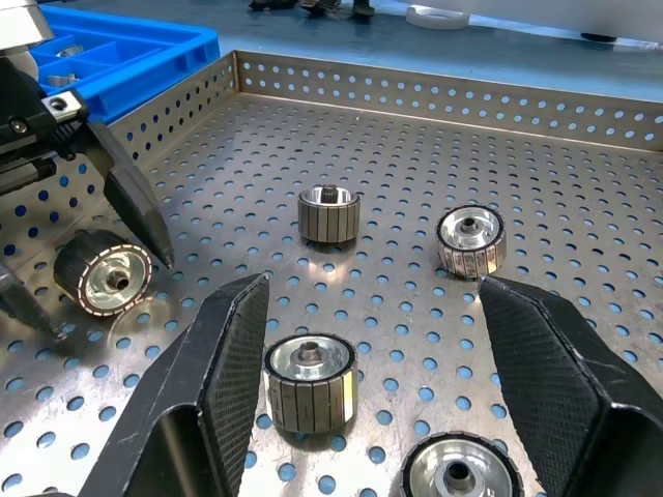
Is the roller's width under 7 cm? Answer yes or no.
Yes

